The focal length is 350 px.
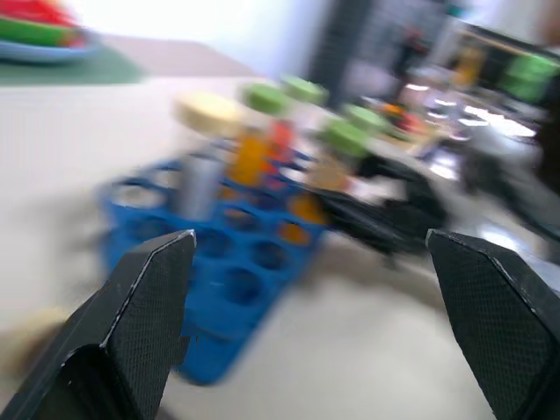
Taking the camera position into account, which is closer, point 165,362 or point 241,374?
point 165,362

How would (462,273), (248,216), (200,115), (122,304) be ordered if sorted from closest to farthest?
1. (122,304)
2. (462,273)
3. (200,115)
4. (248,216)

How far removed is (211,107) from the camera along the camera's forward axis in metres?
0.208

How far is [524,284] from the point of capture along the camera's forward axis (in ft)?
0.217

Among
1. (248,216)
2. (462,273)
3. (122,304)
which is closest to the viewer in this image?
(122,304)

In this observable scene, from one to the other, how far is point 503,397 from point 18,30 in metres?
0.542

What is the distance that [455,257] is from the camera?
0.283 ft

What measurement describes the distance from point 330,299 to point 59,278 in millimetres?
191

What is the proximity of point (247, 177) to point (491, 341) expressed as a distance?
240mm

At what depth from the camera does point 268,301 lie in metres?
0.213

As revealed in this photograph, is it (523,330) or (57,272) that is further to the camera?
(57,272)

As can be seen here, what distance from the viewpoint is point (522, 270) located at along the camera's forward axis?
0.070 metres

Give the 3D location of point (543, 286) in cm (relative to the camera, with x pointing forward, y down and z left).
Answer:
(6.5, 1.5, -5.0)

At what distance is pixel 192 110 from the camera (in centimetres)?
20.0

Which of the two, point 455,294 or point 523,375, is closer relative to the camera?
point 523,375

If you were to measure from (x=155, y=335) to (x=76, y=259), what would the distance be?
0.191 meters

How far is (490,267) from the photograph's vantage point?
72mm

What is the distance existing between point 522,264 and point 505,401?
1.08 inches

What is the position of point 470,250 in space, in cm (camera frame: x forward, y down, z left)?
(8.0, 1.0, -4.4)

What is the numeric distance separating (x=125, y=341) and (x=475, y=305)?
2.91 inches

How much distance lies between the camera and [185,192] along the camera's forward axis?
9.03 inches

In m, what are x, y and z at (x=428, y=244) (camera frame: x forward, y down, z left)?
(0.099, 0.010, -0.043)

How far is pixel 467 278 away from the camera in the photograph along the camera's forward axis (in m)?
0.081
